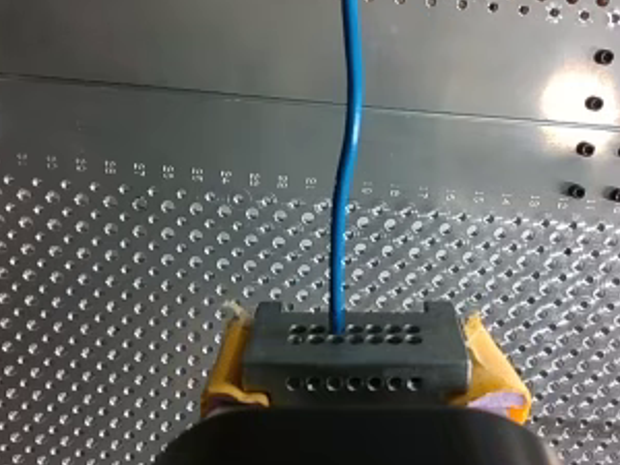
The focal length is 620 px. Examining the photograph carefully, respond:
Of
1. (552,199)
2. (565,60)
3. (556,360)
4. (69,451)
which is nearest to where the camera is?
(565,60)

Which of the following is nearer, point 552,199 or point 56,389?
point 552,199

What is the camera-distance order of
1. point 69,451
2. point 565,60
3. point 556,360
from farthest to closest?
point 69,451
point 556,360
point 565,60

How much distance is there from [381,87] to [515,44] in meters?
0.092

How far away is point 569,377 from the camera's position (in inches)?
18.72

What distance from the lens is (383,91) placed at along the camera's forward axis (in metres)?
0.421

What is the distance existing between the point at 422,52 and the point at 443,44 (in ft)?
0.047

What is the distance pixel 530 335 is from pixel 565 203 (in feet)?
0.344

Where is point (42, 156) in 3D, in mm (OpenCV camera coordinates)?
(-185, -53, 445)

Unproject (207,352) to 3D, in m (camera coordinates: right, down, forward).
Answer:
(-0.079, 0.092, 0.482)

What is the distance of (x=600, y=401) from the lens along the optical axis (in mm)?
478

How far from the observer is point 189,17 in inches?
16.32

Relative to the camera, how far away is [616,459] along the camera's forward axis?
0.493 meters

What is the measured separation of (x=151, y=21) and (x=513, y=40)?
0.775ft

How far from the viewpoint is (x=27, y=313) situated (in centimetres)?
47.9

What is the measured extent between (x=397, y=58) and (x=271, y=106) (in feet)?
0.296

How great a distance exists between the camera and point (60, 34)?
421 mm

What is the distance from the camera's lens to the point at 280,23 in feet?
1.354

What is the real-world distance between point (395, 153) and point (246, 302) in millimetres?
156

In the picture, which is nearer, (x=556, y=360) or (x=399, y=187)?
(x=399, y=187)

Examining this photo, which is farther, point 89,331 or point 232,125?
point 89,331

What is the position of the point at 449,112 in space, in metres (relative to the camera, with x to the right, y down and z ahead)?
(0.095, -0.082, 0.423)

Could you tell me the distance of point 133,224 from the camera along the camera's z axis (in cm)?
45.6
